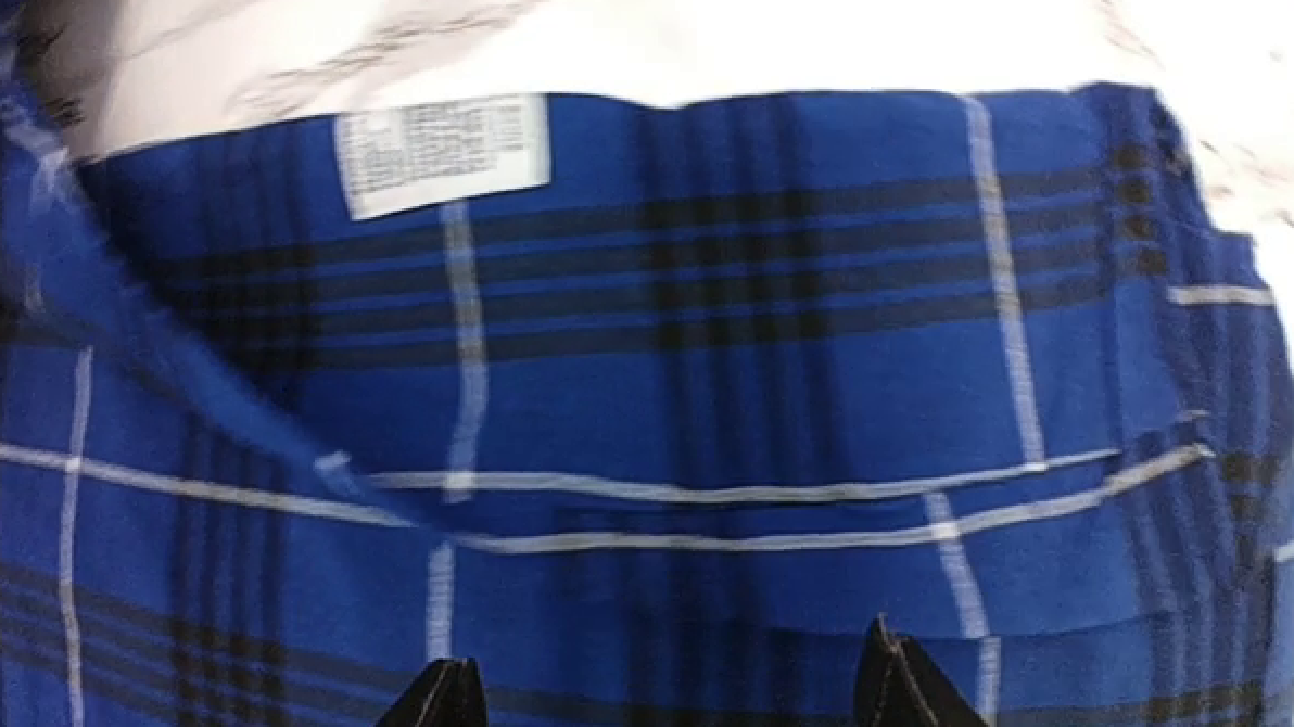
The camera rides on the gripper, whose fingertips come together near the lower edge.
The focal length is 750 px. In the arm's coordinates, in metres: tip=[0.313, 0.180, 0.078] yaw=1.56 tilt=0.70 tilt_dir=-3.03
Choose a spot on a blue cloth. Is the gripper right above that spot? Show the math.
Blue cloth: at (808, 365)
Where the gripper would land: (678, 622)
Gap right in the image ≈ 0.029 m
Gap up in the image ≈ 0.055 m
Image right, in the arm's axes = (cos(yaw), sin(yaw)) = (cos(1.56), sin(1.56)) = (0.011, 1.000)
Image up, in the arm's axes = (-sin(yaw), cos(yaw)) = (-1.000, 0.011)
Move = gap right × image right + gap up × image up = 0.029 × (0.011, 1.000) + 0.055 × (-1.000, 0.011) = (-0.055, 0.030) m
Goal = tip + move = (0.313, 0.180) + (-0.055, 0.030) = (0.258, 0.210) m
Length of the move = √((-0.055)² + 0.030²) = 0.063 m
Lined up (within 0.02 m)? 0.063 ≥ 0.02, so no
